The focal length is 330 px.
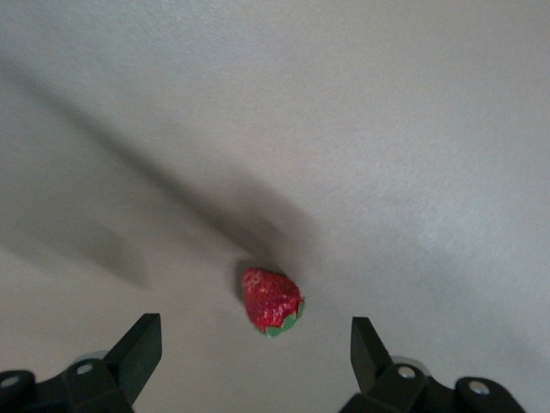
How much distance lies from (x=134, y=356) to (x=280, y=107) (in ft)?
0.412

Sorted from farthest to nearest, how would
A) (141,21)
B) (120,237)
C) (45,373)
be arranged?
(45,373) → (120,237) → (141,21)

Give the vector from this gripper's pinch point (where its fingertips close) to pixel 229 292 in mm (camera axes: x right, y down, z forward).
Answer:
(-18, -15, 27)

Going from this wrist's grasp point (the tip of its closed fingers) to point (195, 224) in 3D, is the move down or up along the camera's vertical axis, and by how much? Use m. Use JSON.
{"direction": "up", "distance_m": 0.054}

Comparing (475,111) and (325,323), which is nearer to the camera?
(475,111)

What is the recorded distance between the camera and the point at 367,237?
7.35 inches

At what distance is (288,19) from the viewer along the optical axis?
0.154 meters

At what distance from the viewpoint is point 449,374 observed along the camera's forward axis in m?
0.218

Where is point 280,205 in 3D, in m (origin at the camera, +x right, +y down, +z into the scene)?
(0.002, -0.003, 0.179)

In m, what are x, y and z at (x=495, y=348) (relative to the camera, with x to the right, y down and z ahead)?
(0.141, 0.089, 0.214)

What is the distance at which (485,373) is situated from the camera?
0.220 m

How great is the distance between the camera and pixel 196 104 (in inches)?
6.38

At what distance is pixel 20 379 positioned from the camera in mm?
98

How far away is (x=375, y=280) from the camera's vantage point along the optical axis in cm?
19.5

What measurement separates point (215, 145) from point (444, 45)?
12.3 centimetres

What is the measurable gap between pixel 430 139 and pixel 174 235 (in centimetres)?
14.5

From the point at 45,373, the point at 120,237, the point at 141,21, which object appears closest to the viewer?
the point at 141,21

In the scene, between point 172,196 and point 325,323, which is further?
point 325,323

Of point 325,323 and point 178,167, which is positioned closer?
point 178,167

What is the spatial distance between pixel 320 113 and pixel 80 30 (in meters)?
0.118

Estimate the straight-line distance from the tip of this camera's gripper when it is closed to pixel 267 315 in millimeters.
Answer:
12

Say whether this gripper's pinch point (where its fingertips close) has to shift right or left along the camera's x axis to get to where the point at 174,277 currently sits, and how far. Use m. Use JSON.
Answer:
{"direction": "left", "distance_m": 0.047}

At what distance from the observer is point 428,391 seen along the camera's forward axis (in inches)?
3.96

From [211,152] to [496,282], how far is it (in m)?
0.184

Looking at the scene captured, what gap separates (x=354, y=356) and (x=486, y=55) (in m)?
0.158

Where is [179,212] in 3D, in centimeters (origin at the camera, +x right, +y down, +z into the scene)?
(-5.2, 0.1, 17.6)

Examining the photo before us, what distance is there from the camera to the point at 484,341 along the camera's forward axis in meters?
0.212
